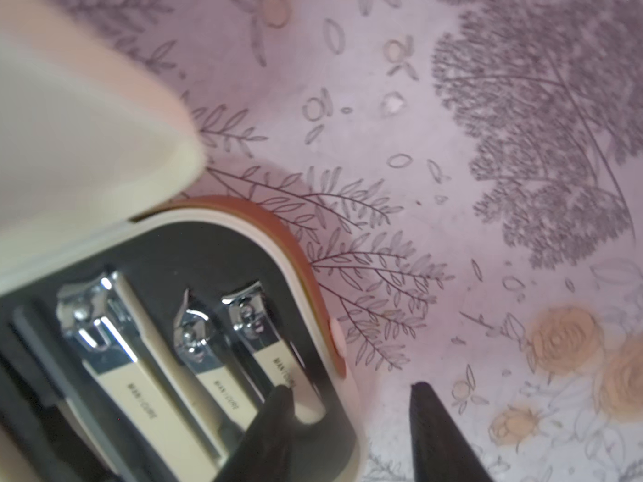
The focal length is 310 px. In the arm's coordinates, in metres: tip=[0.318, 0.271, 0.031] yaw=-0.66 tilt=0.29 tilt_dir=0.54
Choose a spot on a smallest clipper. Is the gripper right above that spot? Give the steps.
Smallest clipper: at (200, 346)
Spot straight below the gripper: (348, 384)
Gap right in the image ≈ -0.046 m
Gap up in the image ≈ 0.016 m
Image right, in the arm's axes = (cos(yaw), sin(yaw)) = (cos(-0.66), sin(-0.66)) = (0.790, -0.613)
Image up, in the arm's axes = (-sin(yaw), cos(yaw)) = (0.613, 0.790)
Move = gap right · image right + gap up · image up = -0.046 · (0.790, -0.613) + 0.016 · (0.613, 0.790) = (-0.027, 0.041) m
Target = tip + move = (0.318, 0.271) + (-0.027, 0.041) = (0.291, 0.312) m
Distance to move = √((-0.027)² + 0.041²) = 0.049 m
Lined up (within 0.02 m)? 0.049 ≥ 0.02, so no
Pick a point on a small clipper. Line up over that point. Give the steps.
Small clipper: at (267, 346)
Spot straight below the gripper: (348, 384)
Gap right in the image ≈ -0.026 m
Gap up in the image ≈ 0.015 m
Image right, in the arm's axes = (cos(yaw), sin(yaw)) = (cos(-0.66), sin(-0.66)) = (0.790, -0.613)
Image up, in the arm's axes = (-sin(yaw), cos(yaw)) = (0.613, 0.790)
Move = gap right · image right + gap up · image up = -0.026 · (0.790, -0.613) + 0.015 · (0.613, 0.790) = (-0.011, 0.028) m
Target = tip + move = (0.318, 0.271) + (-0.011, 0.028) = (0.307, 0.299) m
Distance to move = √((-0.011)² + 0.028²) = 0.030 m
Already lined up (within 0.02 m)? 0.030 ≥ 0.02, so no
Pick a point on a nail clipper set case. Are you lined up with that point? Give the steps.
Nail clipper set case: at (120, 328)
Spot straight below the gripper: (348, 384)
Gap right in the image ≈ -0.067 m
Gap up in the image ≈ 0.024 m
Image right, in the arm's axes = (cos(yaw), sin(yaw)) = (cos(-0.66), sin(-0.66)) = (0.790, -0.613)
Image up, in the arm's axes = (-sin(yaw), cos(yaw)) = (0.613, 0.790)
Move = gap right · image right + gap up · image up = -0.067 · (0.790, -0.613) + 0.024 · (0.613, 0.790) = (-0.038, 0.060) m
Target = tip + move = (0.318, 0.271) + (-0.038, 0.060) = (0.280, 0.331) m
Distance to move = √((-0.038)² + 0.060²) = 0.071 m
Lined up (within 0.02 m)? 0.071 ≥ 0.02, so no
